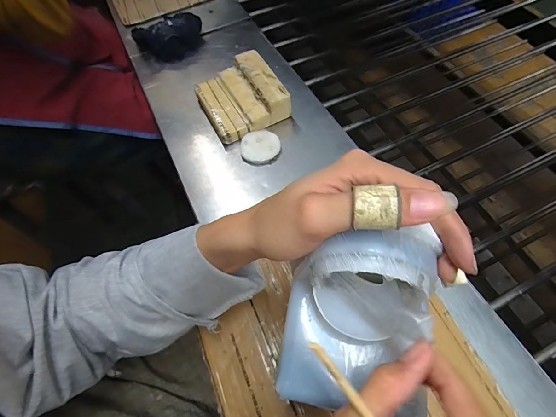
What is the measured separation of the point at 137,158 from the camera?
608 millimetres

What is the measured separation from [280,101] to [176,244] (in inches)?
11.33

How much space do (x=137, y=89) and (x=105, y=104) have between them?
0.069 metres

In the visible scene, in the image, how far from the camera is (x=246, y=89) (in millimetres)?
463

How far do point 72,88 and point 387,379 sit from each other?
56.5cm

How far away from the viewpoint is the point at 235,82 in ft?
1.552

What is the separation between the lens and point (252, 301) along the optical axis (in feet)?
1.091

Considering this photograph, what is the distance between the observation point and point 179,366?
426 millimetres

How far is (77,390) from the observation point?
284mm

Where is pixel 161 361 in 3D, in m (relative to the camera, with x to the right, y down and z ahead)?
(-0.153, 0.202, 0.419)

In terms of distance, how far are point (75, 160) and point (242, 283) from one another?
0.444 m

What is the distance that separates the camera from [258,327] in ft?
1.055

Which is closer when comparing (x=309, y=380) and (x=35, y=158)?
(x=309, y=380)

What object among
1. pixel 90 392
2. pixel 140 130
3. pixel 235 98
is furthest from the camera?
pixel 140 130

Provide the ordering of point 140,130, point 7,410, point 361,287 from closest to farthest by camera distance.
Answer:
point 361,287 < point 7,410 < point 140,130

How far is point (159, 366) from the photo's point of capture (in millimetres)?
418

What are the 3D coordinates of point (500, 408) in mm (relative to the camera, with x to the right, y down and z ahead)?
(198, 178, 272)

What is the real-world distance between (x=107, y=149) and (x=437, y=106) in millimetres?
750

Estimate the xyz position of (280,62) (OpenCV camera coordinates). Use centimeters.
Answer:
(0.5, -25.0, 53.8)

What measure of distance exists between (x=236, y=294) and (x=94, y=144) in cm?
41.5

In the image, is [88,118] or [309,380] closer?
[309,380]

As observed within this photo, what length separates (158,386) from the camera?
1.283ft

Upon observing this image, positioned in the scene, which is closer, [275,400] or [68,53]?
[275,400]
